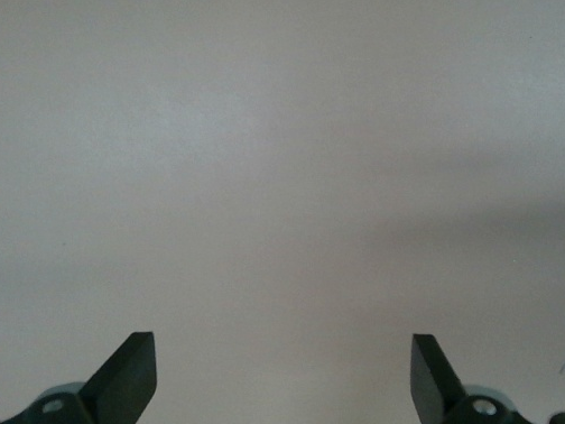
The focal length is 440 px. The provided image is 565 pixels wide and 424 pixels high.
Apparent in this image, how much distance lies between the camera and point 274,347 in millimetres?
649

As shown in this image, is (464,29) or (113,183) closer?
(464,29)

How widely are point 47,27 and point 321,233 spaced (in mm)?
472

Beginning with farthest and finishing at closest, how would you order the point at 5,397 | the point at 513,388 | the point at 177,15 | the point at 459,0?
the point at 5,397 → the point at 513,388 → the point at 177,15 → the point at 459,0

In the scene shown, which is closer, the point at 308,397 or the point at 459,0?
the point at 459,0

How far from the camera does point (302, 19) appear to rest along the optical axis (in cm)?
57.0

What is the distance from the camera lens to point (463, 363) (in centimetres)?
62.6

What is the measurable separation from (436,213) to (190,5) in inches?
17.35

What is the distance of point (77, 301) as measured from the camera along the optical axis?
0.667m

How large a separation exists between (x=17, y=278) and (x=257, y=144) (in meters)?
0.412

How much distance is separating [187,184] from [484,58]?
0.441 m

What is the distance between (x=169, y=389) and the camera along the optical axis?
67.6 centimetres

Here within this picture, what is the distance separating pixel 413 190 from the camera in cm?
59.1

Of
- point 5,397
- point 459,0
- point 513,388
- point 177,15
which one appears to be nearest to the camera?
point 459,0

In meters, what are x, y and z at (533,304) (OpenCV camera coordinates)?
(0.359, 0.133, 0.602)

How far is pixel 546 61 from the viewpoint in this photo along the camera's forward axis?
54.7 cm

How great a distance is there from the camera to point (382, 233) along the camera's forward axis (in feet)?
1.986

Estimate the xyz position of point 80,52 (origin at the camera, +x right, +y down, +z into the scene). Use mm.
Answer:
(-278, -221, 606)

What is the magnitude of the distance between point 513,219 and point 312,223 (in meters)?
0.282

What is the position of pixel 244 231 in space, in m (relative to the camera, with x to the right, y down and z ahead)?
(-0.052, 0.027, 0.624)

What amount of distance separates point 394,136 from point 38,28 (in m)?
0.510

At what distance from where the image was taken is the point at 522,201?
0.580 m
